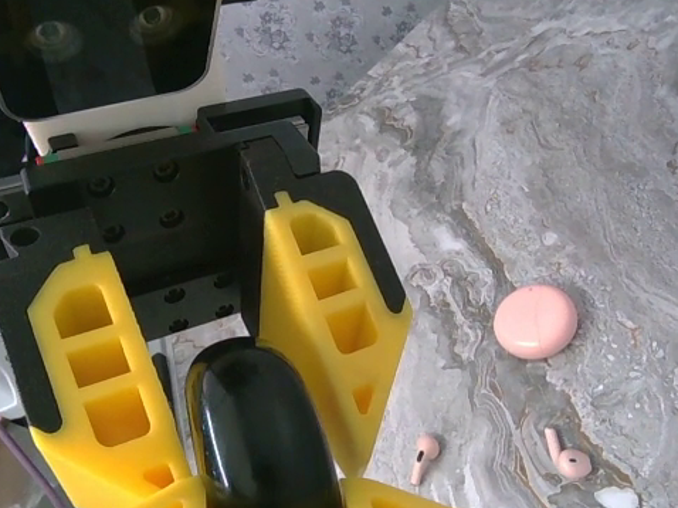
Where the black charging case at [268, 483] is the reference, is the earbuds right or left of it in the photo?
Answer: right
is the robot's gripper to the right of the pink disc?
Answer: no
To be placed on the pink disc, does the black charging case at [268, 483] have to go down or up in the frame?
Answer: up
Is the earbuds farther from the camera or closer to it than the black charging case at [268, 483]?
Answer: farther
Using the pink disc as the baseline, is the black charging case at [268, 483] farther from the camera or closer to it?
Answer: closer
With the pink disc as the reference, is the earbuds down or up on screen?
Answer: down
